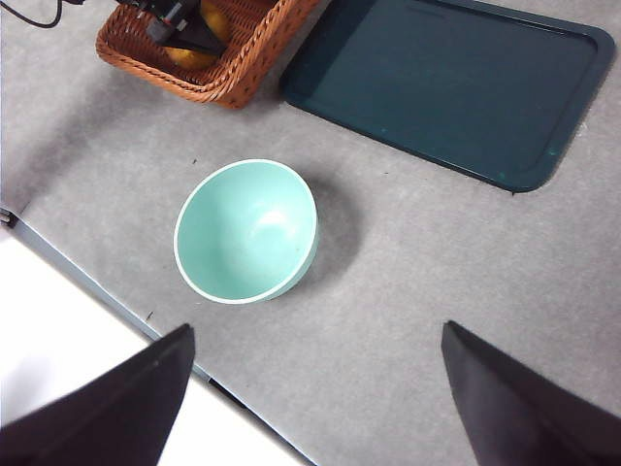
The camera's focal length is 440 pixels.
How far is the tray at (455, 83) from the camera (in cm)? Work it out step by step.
Physical size ≈ 27.1 cm
Edges: (318, 20), (580, 120)
Apparent size = √((580 - 318)² + (120 - 20)²) = 280 px
Depth = focal length × physical size / apparent size = 440 × 27.1 / 280 = 42.6 cm
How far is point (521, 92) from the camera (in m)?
0.371
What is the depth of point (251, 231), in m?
0.393
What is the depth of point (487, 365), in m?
0.095
